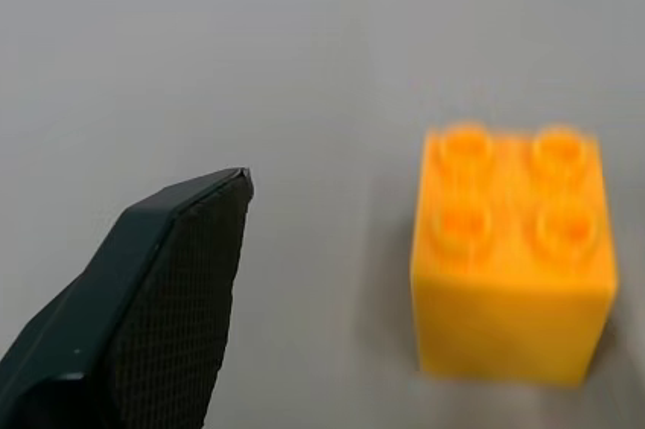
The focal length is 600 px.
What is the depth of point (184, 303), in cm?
7.1
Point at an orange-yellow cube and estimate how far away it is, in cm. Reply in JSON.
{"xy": [513, 270], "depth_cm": 9.9}
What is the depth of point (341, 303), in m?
0.127
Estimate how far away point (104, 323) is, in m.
0.058
